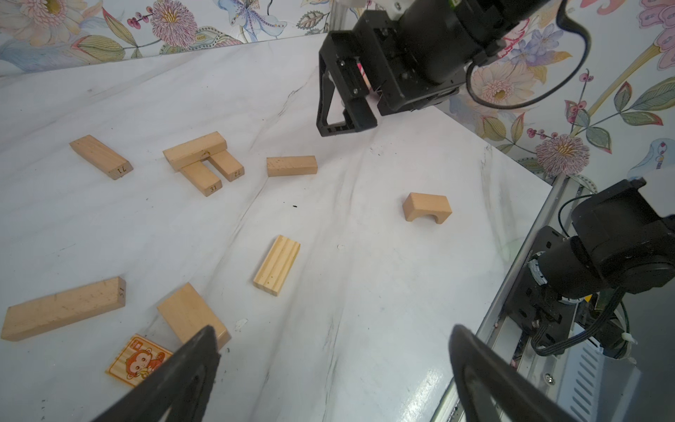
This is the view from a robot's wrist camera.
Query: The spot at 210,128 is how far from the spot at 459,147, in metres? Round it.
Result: Roughly 0.48 m in a straight line.
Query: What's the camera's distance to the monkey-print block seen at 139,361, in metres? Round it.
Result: It's roughly 0.19 m from the lens.
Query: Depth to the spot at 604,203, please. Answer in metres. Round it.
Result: Around 0.26 m.
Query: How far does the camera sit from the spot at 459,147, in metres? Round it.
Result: About 0.50 m.
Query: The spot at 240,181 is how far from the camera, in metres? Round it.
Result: The spot at 240,181 sits about 0.34 m away.
